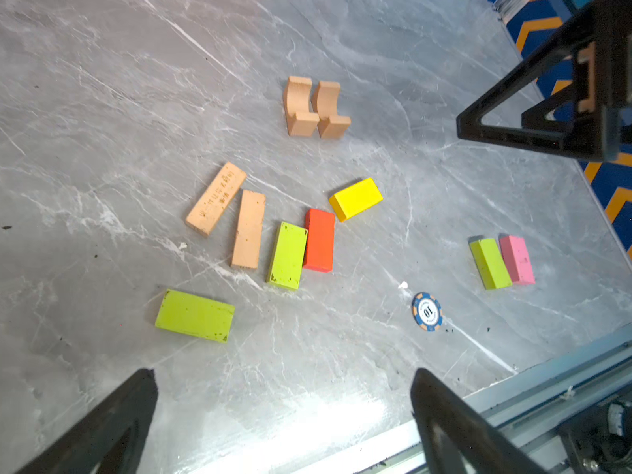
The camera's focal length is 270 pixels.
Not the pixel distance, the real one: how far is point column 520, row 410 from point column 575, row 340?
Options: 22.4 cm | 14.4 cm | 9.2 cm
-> 14.4 cm
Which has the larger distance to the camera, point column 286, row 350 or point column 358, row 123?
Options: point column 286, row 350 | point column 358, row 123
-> point column 358, row 123
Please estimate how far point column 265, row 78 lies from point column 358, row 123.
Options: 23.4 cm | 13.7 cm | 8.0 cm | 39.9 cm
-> 13.7 cm
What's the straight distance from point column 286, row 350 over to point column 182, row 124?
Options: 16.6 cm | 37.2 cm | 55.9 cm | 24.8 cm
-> 24.8 cm
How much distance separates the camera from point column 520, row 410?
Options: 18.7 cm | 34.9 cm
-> 34.9 cm
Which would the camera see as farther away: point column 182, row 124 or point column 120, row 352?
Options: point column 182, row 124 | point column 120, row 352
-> point column 182, row 124
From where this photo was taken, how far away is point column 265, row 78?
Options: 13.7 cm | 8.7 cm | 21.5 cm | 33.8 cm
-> 33.8 cm
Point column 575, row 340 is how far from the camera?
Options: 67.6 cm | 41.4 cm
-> 41.4 cm
